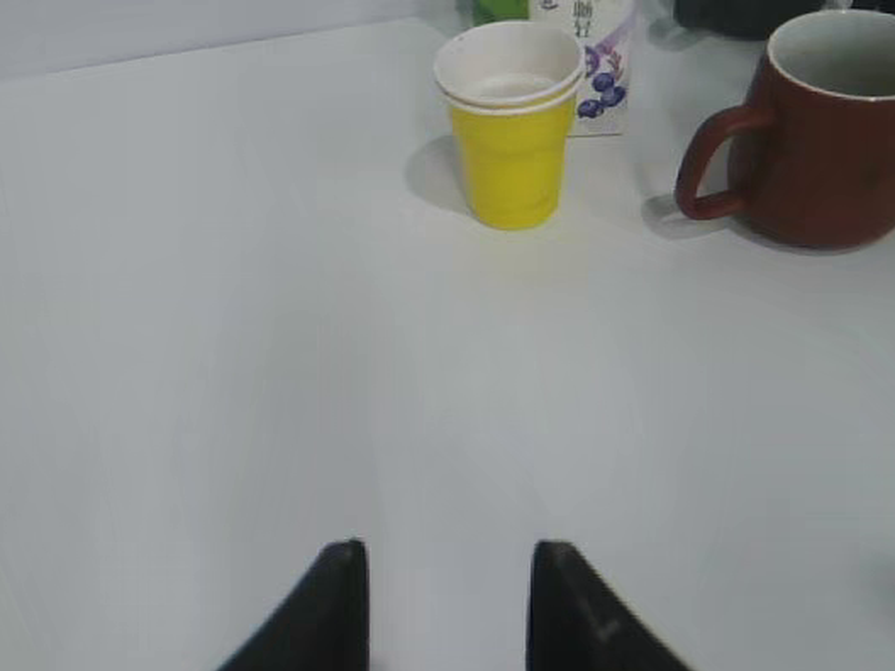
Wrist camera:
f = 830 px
[request] With a tolerance of 0.03 meters, is the gripper pointed at the yellow cup at column 512, row 124?
[reply] No.
[request] Could you estimate how far the yellow cup at column 512, row 124 is from the camera? Tell me briefly.
[reply] Somewhere near 0.381 meters.
